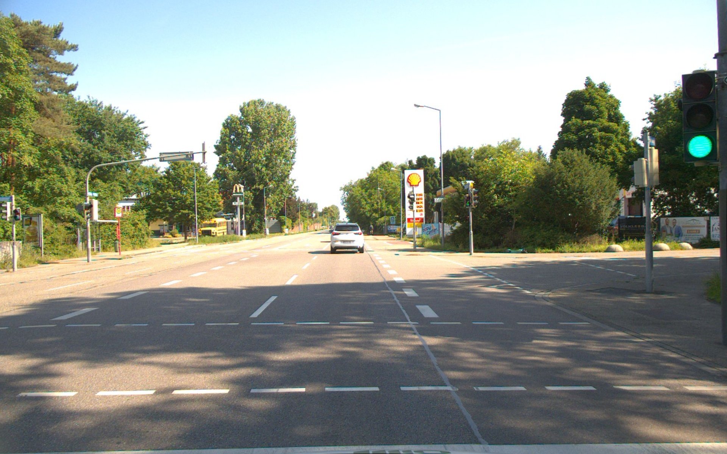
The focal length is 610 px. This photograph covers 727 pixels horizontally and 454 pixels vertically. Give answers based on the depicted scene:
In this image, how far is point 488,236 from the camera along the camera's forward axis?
3607 centimetres

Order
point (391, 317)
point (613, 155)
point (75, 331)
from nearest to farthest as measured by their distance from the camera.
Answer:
point (75, 331), point (391, 317), point (613, 155)

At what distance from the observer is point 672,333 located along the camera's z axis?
29.4 feet

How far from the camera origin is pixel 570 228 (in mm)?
32716

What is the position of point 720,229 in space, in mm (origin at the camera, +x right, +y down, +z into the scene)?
(18287, 281, 31855)

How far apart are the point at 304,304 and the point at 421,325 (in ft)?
11.1

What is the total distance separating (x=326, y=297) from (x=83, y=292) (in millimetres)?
6960

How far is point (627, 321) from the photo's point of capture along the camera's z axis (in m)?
9.90

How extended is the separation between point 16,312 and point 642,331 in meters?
11.3

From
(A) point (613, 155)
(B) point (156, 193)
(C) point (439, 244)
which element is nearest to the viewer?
(A) point (613, 155)

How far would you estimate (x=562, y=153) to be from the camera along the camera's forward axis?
1335 inches

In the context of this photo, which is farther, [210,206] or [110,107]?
[210,206]

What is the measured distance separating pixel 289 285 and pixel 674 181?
27300mm

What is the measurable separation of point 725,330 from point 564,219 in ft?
82.7

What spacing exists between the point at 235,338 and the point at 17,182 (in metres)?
39.1

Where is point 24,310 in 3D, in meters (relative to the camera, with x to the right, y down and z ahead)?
(-6.92, 1.66, 12.27)

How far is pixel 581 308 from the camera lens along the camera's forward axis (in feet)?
37.7

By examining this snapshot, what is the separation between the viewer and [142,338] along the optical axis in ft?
28.3

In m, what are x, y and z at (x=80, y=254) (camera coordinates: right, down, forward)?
(-20.08, 2.05, 42.43)

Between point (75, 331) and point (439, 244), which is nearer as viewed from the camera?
point (75, 331)

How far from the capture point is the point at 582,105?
1547 inches

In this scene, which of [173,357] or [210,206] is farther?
[210,206]

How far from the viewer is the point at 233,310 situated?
11.4 meters
